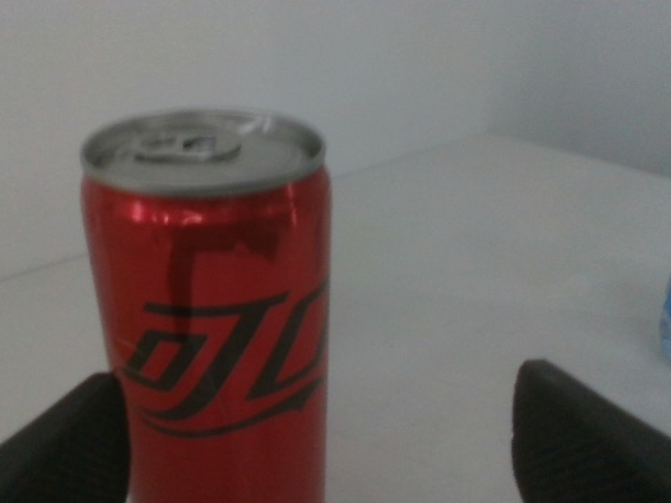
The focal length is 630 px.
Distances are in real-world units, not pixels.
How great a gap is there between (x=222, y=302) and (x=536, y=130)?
0.636 metres

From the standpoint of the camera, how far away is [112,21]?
0.373 meters

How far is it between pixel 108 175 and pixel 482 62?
52.5 centimetres

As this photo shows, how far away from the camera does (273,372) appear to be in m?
0.176

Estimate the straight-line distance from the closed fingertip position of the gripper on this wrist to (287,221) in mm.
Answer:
62

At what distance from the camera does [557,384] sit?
0.107 metres

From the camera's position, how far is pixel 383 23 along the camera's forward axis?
0.516m

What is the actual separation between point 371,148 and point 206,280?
421mm

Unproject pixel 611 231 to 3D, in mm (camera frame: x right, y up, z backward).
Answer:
(190, 14, -451)

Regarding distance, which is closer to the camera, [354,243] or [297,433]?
[297,433]

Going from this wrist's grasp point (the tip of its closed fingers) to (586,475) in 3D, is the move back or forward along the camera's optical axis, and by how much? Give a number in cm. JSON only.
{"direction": "back", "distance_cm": 2.4}

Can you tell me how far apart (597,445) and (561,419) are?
10mm

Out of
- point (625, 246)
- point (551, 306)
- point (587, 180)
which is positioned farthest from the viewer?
point (587, 180)

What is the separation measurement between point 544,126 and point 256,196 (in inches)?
25.16

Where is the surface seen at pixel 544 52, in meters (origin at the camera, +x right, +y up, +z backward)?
(0.217, 0.208, -0.678)

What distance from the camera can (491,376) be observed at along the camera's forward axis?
0.309m

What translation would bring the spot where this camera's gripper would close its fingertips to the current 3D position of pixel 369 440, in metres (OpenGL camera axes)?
(0.017, -0.050, -0.153)

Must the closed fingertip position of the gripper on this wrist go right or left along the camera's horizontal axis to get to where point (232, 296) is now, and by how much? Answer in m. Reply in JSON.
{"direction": "left", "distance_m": 0.023}

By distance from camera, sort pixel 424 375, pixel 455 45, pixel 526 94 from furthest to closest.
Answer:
pixel 526 94 → pixel 455 45 → pixel 424 375

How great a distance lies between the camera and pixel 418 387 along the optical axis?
303 mm

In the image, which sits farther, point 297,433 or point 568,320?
point 568,320

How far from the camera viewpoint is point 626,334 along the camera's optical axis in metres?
0.341

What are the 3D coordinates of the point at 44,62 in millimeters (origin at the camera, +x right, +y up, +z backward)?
(-167, 109, -356)

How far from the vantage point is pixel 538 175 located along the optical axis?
21.54 inches

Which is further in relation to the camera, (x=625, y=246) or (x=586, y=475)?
(x=625, y=246)

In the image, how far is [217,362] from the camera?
165 mm
